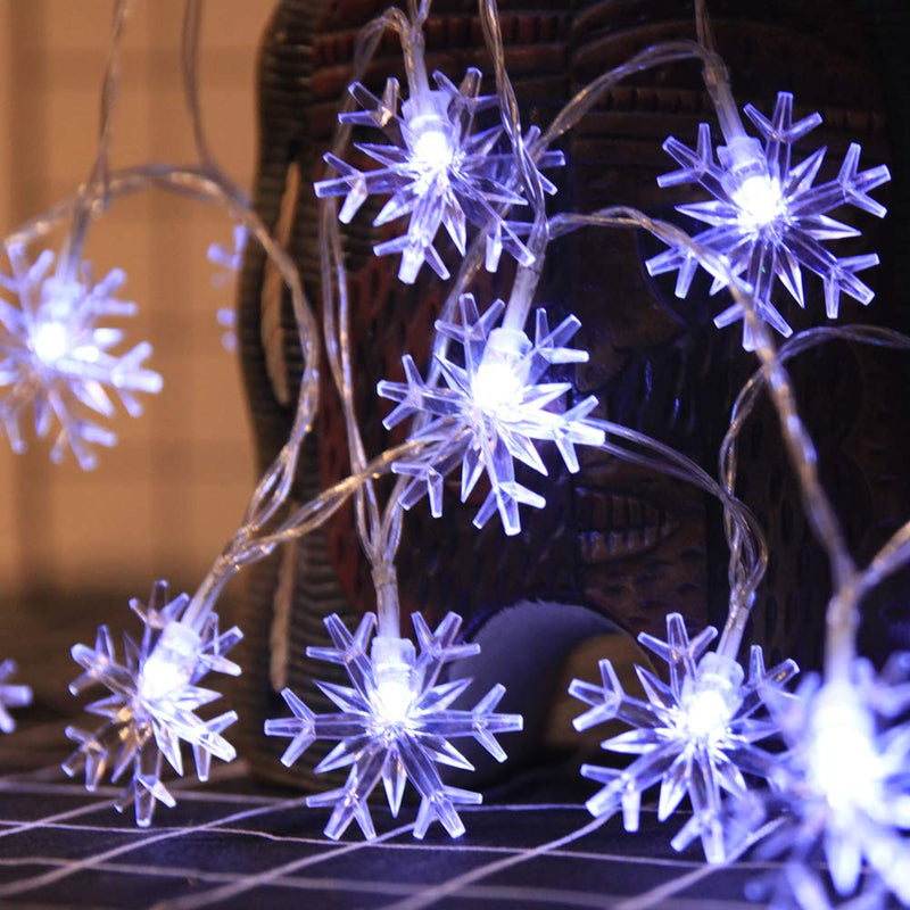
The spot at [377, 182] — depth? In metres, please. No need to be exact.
0.36 m, roughly.
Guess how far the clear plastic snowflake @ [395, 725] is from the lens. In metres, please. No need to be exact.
Roughly 0.36 m.
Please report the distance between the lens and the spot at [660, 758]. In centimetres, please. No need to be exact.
It's 35 cm away.
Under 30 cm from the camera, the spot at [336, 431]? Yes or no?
no
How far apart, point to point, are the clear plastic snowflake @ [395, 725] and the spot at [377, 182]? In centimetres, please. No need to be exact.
Estimated: 9 cm.
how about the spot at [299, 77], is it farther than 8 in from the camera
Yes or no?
yes
